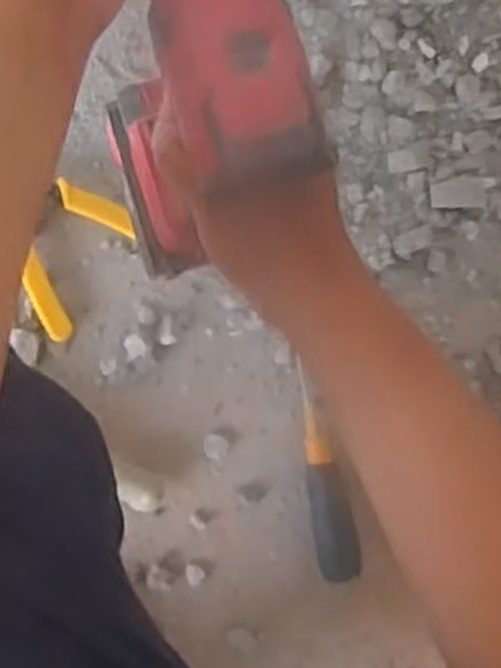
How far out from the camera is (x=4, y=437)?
35.1cm

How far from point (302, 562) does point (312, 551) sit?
11mm

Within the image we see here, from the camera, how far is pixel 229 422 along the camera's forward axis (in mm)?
714

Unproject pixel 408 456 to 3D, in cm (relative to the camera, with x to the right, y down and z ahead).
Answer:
(6.5, 4.9, 38.8)

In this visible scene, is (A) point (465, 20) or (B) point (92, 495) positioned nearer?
(B) point (92, 495)

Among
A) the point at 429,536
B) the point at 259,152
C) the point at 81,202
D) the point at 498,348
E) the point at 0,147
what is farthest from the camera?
the point at 498,348

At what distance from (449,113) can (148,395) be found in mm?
327

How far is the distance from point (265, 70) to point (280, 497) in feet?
1.496

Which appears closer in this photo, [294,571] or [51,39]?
[51,39]

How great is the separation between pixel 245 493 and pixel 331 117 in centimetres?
30.0

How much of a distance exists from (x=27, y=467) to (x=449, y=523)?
169mm

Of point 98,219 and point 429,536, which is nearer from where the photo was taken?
point 429,536

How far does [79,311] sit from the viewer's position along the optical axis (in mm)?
694

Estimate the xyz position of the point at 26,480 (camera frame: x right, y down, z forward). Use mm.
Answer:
(-87, 55, 358)

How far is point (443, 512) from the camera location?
0.381 m

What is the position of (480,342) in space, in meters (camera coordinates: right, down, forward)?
(0.183, 0.004, 0.737)

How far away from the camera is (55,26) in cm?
28.9

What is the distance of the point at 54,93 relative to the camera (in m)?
0.299

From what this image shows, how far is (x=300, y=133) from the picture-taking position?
1.083ft

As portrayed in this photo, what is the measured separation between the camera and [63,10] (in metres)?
0.290

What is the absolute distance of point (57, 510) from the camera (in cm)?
37.1

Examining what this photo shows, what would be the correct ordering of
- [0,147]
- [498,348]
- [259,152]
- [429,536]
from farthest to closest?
[498,348], [429,536], [259,152], [0,147]

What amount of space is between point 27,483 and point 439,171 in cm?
46.9
